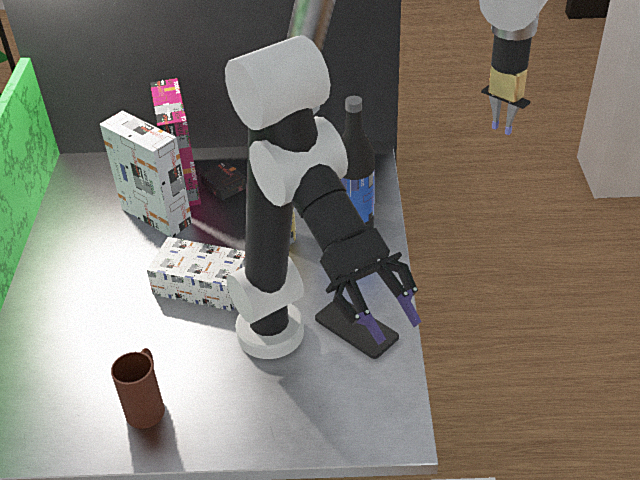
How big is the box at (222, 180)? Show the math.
Actual span ~ 7.6 cm
Edges: (208, 188), (240, 172)
Apparent span = sqrt((240 - 208)**2 + (188 - 172)**2) = 36 px
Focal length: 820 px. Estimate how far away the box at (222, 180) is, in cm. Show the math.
Depth = focal length * actual span / apparent span = 820 * 7.6 / 36 = 173.1 cm
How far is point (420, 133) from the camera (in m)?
3.458
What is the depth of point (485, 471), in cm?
224.7
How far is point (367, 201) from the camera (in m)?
1.580
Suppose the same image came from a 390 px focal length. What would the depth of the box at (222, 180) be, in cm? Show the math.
Depth = focal length * actual span / apparent span = 390 * 7.6 / 36 = 82.3 cm
